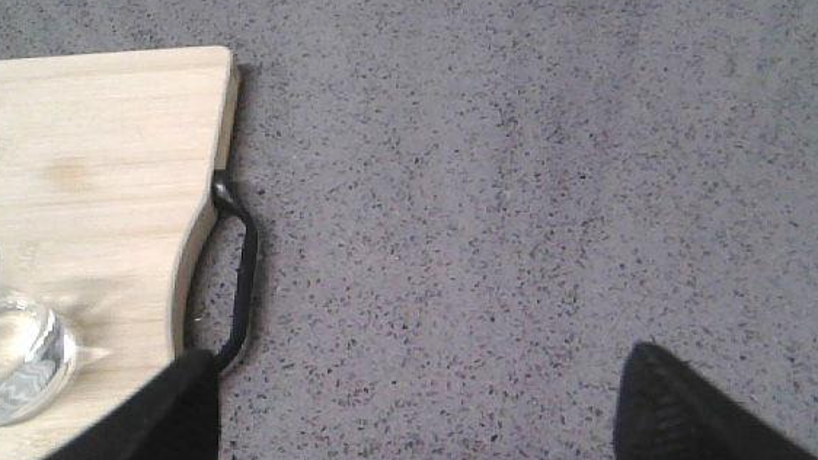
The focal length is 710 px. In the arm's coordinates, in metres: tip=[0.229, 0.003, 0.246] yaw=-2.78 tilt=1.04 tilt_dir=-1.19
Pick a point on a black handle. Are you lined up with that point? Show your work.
Black handle: at (227, 203)
Spot straight below the gripper: below the image
Offset right in the image ≈ -0.090 m
Offset up in the image ≈ 0.145 m
Image right, in the arm's axes = (cos(yaw), sin(yaw)) = (cos(-2.78), sin(-2.78)) = (-0.935, -0.354)
Image up, in the arm's axes = (-sin(yaw), cos(yaw)) = (0.354, -0.935)
Move = offset right × image right + offset up × image up = -0.090 × (-0.935, -0.354) + 0.145 × (0.354, -0.935) = (0.135, -0.104) m
New position = tip + move = (0.229, 0.003) + (0.135, -0.104) = (0.364, -0.101) m
Distance to move = √(0.135² + (-0.104)²) = 0.170 m
Lined up (within 0.02 m)? 0.170 ≥ 0.02, so no
